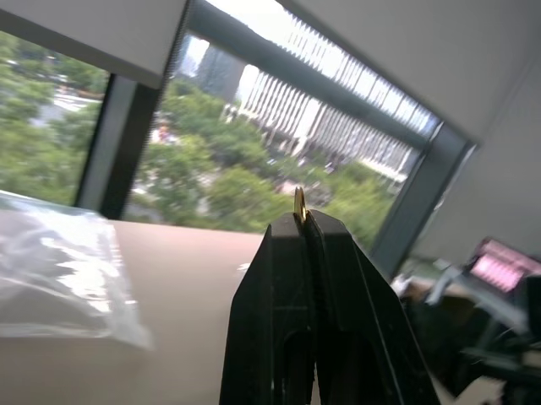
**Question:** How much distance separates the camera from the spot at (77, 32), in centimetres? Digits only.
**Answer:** 59.4

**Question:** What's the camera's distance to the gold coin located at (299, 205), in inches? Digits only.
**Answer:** 4.0

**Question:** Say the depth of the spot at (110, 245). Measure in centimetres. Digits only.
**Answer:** 41.3

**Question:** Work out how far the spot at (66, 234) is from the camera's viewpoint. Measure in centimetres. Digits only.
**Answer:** 38.1

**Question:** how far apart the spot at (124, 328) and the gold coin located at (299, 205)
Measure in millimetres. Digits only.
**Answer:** 287

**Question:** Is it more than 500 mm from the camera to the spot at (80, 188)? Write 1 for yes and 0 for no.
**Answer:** 1

